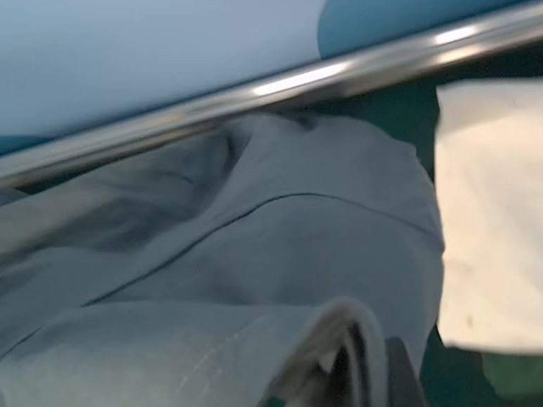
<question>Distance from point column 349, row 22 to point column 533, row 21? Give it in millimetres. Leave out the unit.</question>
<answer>202</answer>
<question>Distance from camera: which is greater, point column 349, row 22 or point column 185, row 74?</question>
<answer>point column 185, row 74</answer>
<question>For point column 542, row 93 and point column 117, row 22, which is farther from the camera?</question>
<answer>point column 117, row 22</answer>
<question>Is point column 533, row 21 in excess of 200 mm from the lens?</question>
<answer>Yes.</answer>
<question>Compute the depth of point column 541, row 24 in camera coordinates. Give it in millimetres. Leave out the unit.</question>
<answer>442</answer>
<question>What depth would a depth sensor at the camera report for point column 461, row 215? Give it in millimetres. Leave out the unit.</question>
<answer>396</answer>
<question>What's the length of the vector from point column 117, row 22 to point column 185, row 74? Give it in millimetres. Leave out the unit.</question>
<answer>100</answer>
